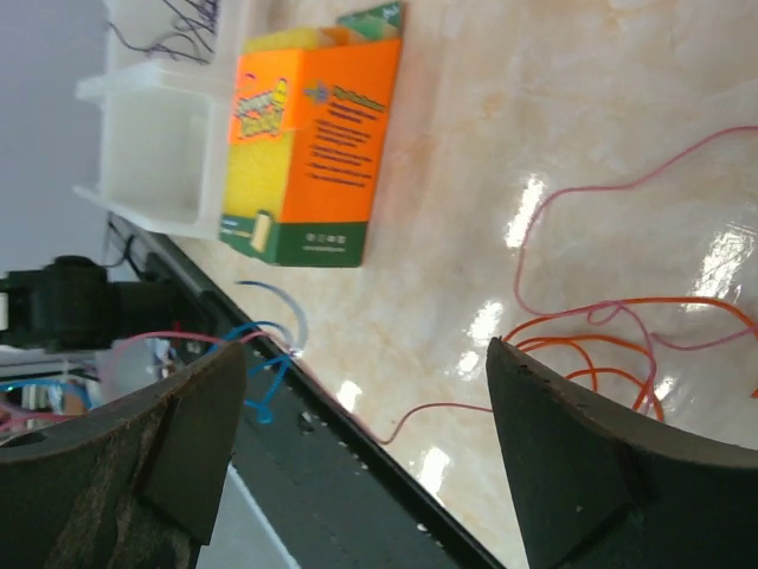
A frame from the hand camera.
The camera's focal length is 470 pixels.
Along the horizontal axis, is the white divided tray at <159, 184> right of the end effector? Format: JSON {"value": false}
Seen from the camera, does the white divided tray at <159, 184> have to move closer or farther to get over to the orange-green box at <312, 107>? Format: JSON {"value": "closer"}
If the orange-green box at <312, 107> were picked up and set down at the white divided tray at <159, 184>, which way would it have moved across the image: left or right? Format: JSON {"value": "left"}
